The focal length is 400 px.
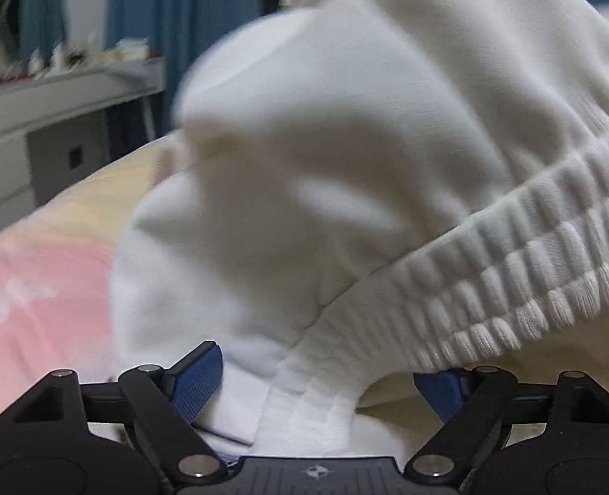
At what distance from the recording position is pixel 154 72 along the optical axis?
1.61 metres

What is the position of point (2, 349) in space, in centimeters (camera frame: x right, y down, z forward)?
(-16.3, 5.3, 16.5)

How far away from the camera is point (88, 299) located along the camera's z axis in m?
0.21

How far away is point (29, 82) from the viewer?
96.7 cm

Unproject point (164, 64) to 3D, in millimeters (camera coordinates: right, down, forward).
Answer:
(-673, -872, 1696)

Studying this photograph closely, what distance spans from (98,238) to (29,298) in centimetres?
8.7

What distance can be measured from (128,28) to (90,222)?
1899 millimetres

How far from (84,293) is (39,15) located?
1.74 meters

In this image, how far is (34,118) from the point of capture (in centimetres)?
102.6

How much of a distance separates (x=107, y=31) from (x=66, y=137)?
616mm

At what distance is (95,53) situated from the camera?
1.48 metres

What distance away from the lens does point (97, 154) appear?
1.86 m

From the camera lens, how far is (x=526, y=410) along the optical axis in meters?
0.08

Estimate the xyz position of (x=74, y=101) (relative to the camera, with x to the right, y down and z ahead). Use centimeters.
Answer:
(-81.7, -51.6, 118.9)

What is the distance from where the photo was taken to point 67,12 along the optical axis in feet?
4.59

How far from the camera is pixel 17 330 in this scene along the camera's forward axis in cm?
18.1
